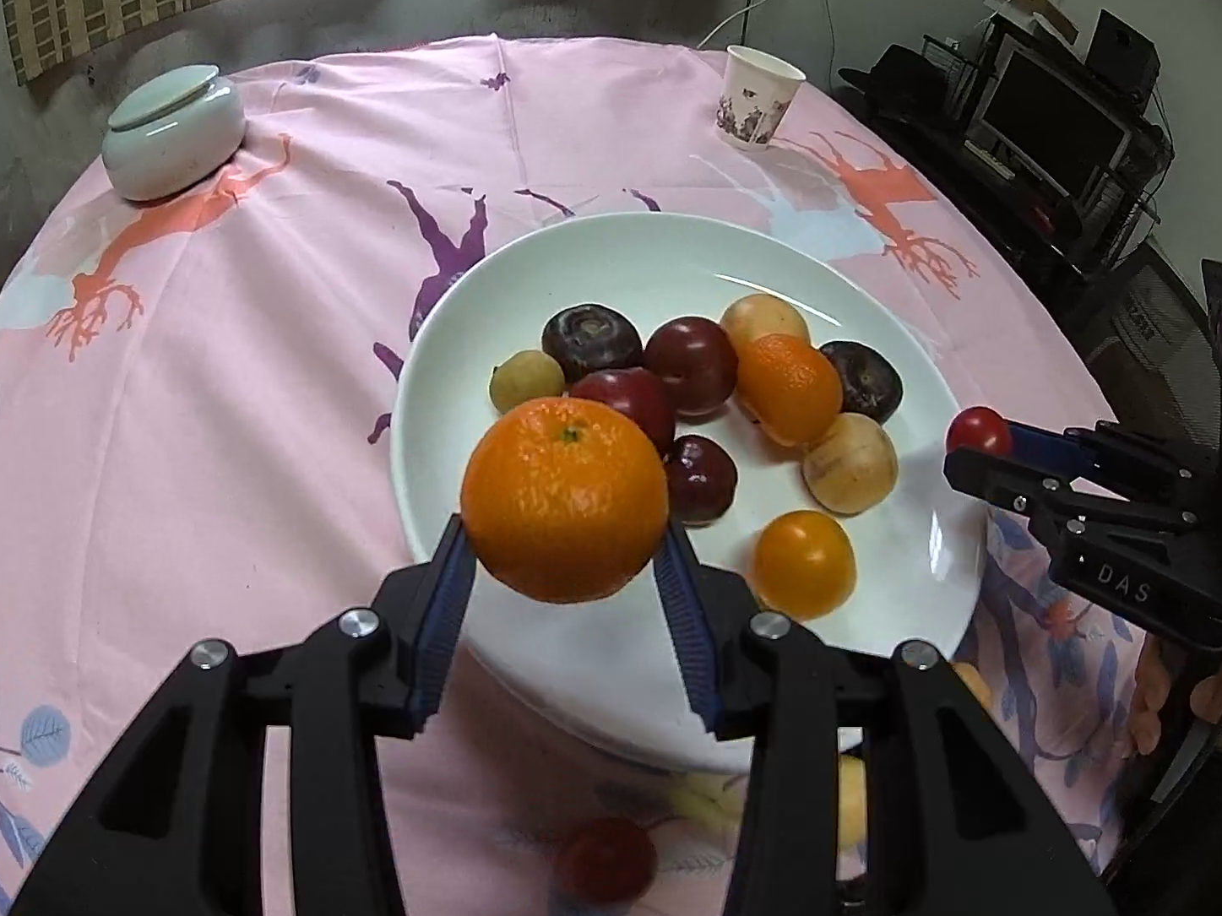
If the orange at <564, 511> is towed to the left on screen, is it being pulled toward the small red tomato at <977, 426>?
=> No
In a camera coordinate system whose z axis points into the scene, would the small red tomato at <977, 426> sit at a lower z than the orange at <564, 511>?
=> No
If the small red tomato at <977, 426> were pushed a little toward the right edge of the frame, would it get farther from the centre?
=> Yes
